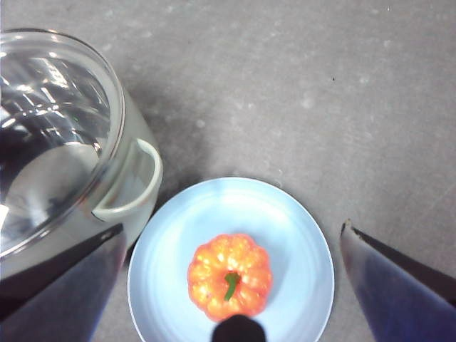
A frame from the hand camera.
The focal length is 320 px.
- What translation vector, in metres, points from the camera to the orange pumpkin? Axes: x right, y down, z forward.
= -0.003, 0.092, 0.279
